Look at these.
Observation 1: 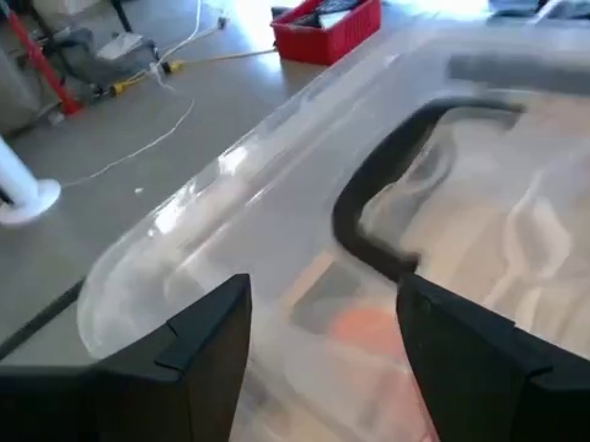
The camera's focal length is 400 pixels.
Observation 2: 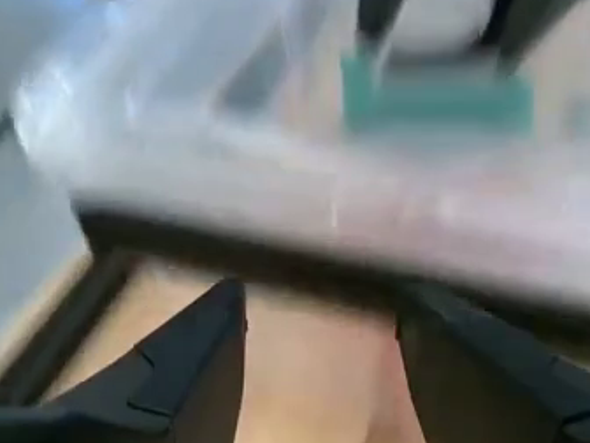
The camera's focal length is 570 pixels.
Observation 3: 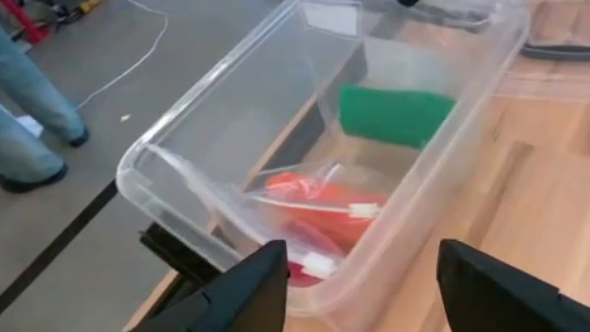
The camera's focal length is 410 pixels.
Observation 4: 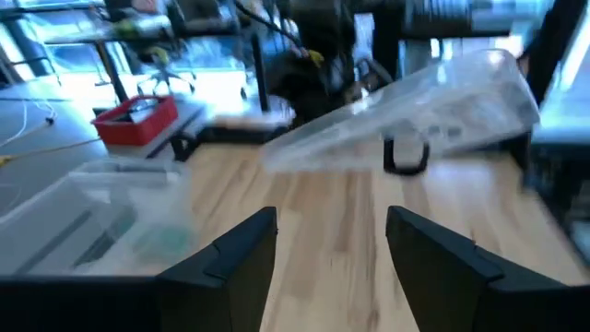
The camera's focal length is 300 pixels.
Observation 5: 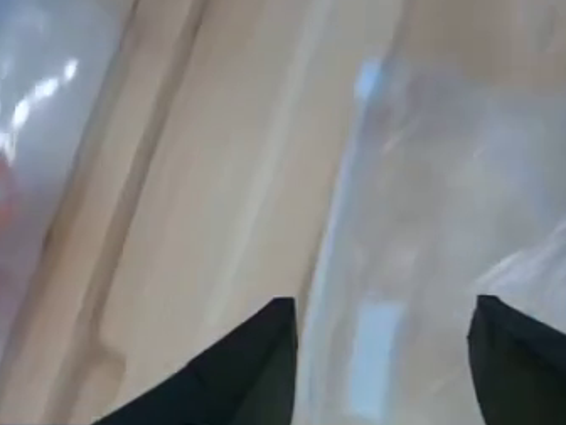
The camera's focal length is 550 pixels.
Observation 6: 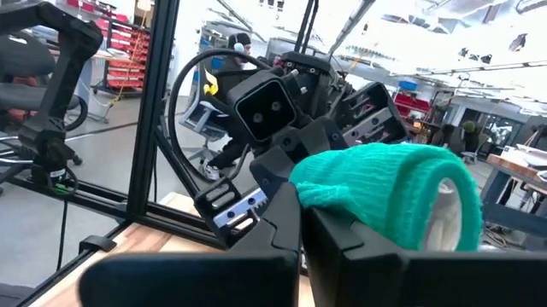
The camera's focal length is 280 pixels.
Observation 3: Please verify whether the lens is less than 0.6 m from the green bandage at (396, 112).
yes
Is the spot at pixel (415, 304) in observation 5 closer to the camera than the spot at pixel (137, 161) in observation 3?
yes
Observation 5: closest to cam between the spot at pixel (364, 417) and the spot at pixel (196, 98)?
spot at pixel (364, 417)
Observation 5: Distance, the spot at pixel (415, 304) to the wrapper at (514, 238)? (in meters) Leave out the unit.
0.05
